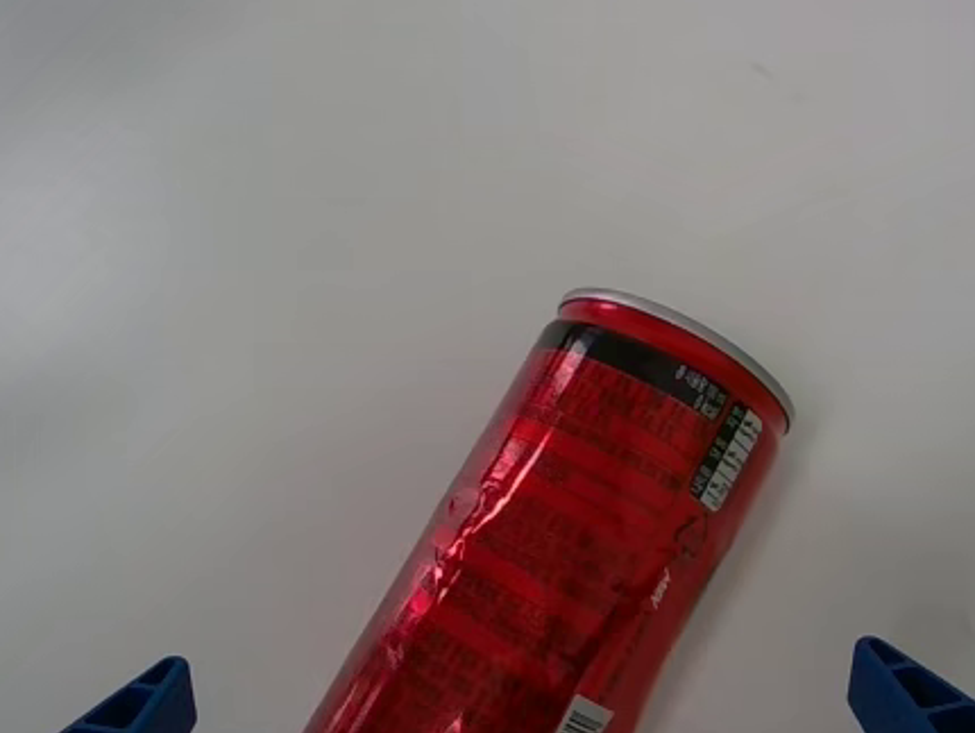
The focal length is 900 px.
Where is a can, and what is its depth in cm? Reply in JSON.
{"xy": [547, 586], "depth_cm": 14.7}
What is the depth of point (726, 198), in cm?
21.8
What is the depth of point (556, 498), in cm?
15.1
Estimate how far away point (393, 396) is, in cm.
21.7
